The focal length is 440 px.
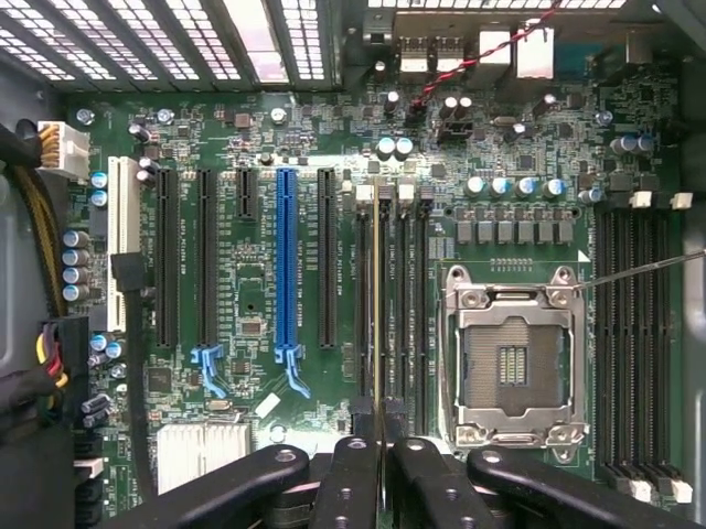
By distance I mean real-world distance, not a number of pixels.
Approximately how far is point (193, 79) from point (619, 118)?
0.222 m

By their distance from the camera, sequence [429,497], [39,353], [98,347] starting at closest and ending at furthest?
[429,497]
[39,353]
[98,347]

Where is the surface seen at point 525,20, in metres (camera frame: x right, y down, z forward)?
(0.079, -0.114, 0.196)

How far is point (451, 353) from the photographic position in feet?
0.737

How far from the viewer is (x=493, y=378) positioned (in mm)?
224

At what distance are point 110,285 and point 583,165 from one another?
24.7 cm

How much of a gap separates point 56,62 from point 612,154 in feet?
0.907

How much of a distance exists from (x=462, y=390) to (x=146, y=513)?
17.3 cm

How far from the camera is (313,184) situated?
8.92 inches

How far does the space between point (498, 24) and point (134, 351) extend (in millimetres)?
233

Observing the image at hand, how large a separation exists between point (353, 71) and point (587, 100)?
125mm

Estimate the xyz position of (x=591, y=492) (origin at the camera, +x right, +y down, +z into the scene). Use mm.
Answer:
(48, 45, 87)

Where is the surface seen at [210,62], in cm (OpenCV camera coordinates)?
(-6.4, -9.4, 19.5)

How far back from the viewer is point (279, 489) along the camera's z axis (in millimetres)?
93

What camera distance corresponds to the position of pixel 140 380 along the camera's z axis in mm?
216

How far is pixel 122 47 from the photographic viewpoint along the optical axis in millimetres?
182

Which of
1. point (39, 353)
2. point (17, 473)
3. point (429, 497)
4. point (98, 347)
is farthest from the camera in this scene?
point (98, 347)

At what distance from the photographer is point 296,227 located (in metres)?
0.224

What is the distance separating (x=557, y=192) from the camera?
0.720 feet

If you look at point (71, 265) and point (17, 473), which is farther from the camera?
point (71, 265)

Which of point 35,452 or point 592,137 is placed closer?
point 35,452

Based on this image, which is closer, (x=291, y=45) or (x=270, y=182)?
(x=291, y=45)

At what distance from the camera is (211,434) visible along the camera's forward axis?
216mm
